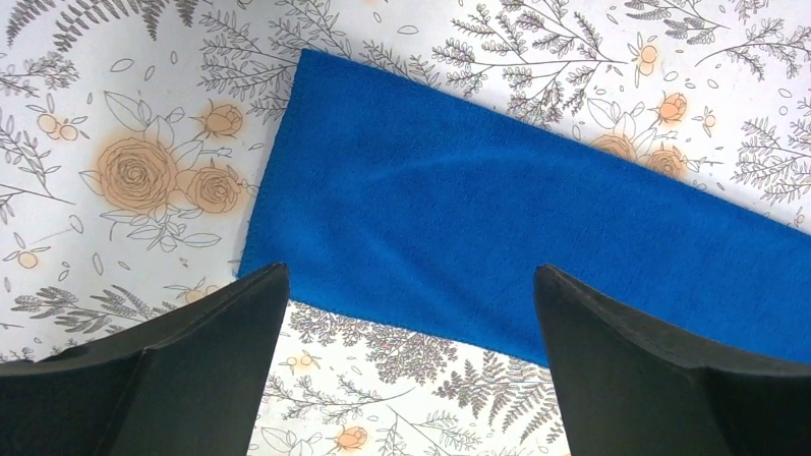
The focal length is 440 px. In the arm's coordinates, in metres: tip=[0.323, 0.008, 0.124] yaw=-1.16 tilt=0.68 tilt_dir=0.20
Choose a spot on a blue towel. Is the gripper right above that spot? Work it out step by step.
Blue towel: at (426, 196)
Spot straight below the gripper: (382, 208)
Error right in the picture ~ 0.027 m
Error up in the picture ~ 0.006 m
Picture right, in the arm's axes = (cos(yaw), sin(yaw)) = (cos(-1.16), sin(-1.16)) = (0.399, -0.917)
Picture up, in the arm's axes = (-sin(yaw), cos(yaw)) = (0.917, 0.399)
Move = error right * picture right + error up * picture up = 0.027 * (0.399, -0.917) + 0.006 * (0.917, 0.399) = (0.016, -0.022) m
Target = tip + move = (0.323, 0.008) + (0.016, -0.022) = (0.339, -0.014) m
Length of the move = sqrt(0.016**2 + (-0.022)**2) = 0.027 m
Lined up (within 0.02 m)? 0.027 >= 0.02, so no
